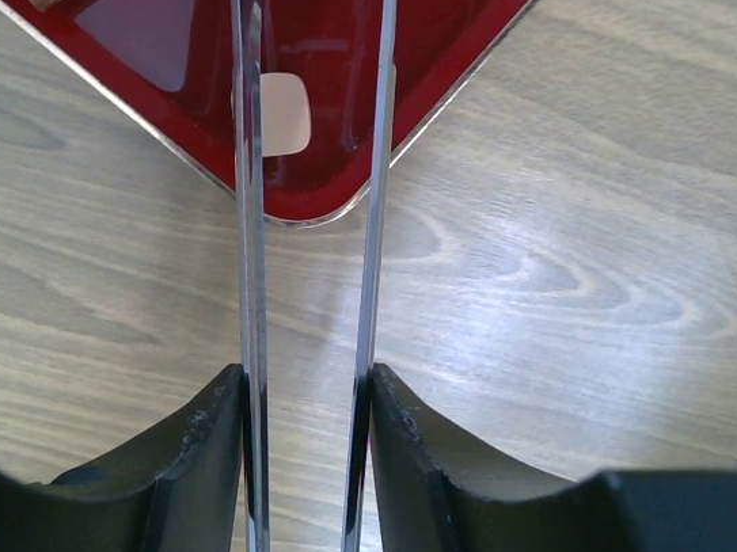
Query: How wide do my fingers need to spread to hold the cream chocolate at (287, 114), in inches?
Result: ~0.7 in
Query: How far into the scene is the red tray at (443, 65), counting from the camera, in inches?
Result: ~7.3 in
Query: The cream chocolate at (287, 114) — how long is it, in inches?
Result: ~1.1 in
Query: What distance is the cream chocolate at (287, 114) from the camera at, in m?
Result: ~0.190 m
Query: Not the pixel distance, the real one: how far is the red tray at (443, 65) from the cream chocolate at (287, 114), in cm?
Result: ~5.7 cm
